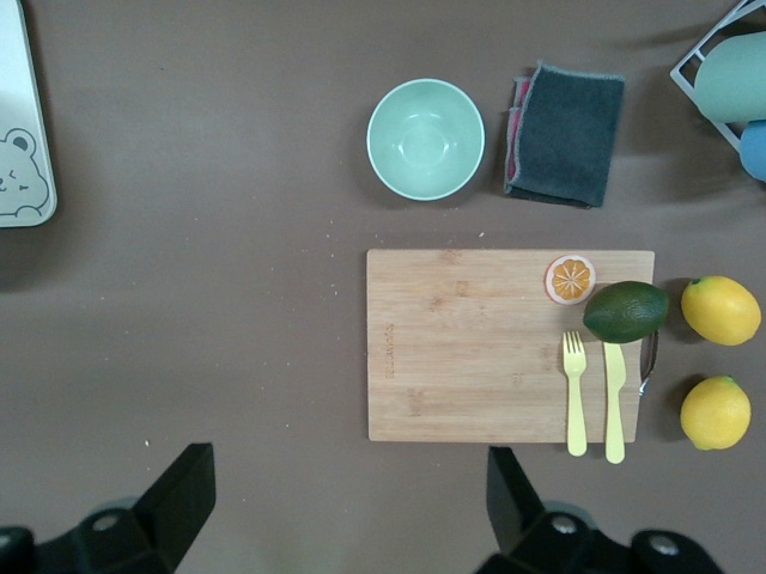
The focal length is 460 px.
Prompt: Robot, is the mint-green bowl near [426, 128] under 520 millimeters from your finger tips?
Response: Yes

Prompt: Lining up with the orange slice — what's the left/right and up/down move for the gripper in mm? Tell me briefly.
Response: Jog 224 millimeters to the right and 33 millimeters up.

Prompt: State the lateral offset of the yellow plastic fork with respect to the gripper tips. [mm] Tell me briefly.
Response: My estimate is 235 millimeters to the right.

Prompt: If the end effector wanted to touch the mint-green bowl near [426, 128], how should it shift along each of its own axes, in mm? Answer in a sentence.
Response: It's 59 millimeters to the right, 194 millimeters up and 365 millimeters forward.

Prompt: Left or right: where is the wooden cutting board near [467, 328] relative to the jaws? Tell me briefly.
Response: Confirmed: right.

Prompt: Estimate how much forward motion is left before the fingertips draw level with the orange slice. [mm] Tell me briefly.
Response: About 365 millimeters, forward only.

